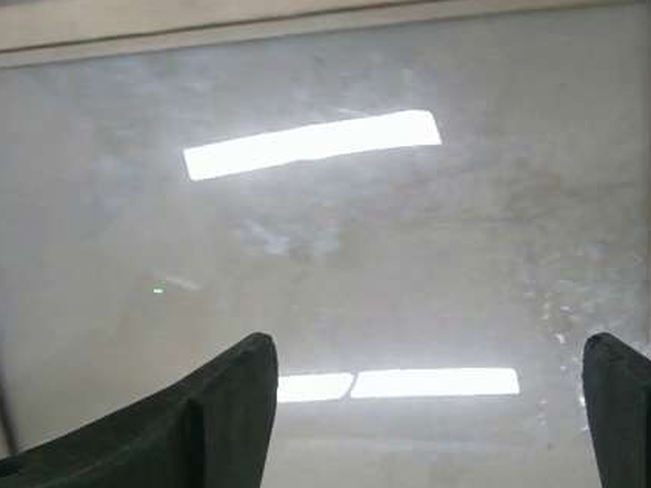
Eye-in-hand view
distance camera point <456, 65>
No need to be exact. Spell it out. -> nine inches
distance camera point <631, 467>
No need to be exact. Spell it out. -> four inches
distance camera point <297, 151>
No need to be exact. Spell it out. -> ten inches
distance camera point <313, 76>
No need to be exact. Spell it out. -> nine inches
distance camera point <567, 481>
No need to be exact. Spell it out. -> nine inches
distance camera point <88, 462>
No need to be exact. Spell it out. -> three inches
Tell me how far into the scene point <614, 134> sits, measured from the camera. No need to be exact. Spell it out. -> eight inches
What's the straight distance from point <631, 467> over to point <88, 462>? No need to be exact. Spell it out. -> three inches
